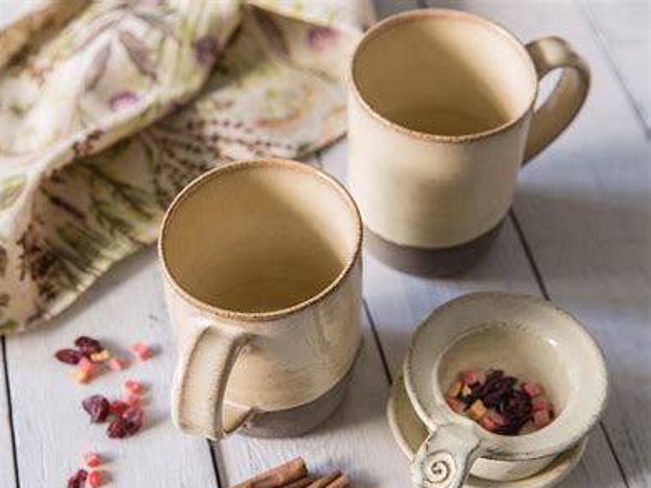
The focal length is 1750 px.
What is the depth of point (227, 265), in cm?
77.5
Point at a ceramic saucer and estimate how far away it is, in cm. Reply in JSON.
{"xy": [475, 485], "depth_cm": 74.0}
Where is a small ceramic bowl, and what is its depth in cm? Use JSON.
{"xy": [513, 353], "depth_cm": 76.8}
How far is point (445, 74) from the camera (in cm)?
81.6
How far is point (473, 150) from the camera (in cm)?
74.2
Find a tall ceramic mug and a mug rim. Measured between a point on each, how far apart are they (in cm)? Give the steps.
Tall ceramic mug: pixel (260, 297), depth ≈ 78.7 cm
Mug rim: pixel (235, 170), depth ≈ 74.0 cm
Offset in the image plane ≈ 5.5 cm
Depth offset = 78.7 - 74.0 = 4.7 cm
Straight-line distance = √(offset in the image plane² + depth offset²) = √(5.5² + 4.7²) = 7.2 cm
